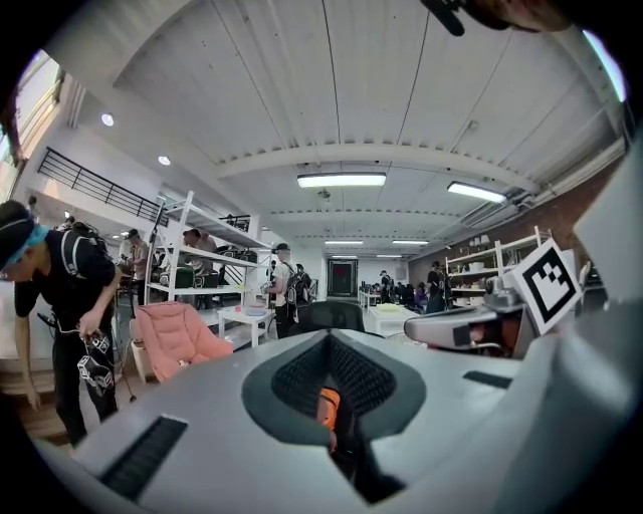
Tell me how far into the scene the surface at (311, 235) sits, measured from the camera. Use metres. Roughly 5.14 metres.
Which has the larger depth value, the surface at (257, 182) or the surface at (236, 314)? The surface at (257, 182).
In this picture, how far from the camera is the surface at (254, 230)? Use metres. Roughly 3.29 metres.
